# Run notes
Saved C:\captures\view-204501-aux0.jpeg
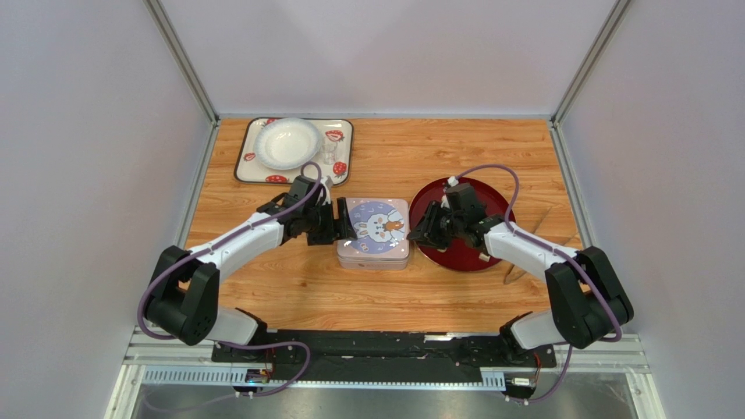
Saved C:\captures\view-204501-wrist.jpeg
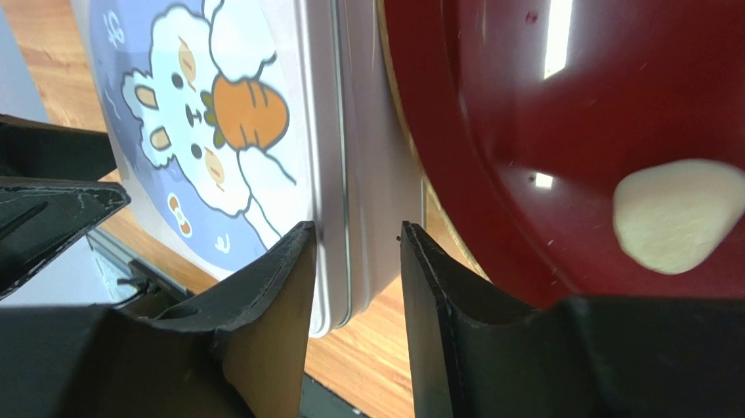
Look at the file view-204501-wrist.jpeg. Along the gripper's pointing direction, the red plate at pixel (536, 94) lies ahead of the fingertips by 3.2 cm.
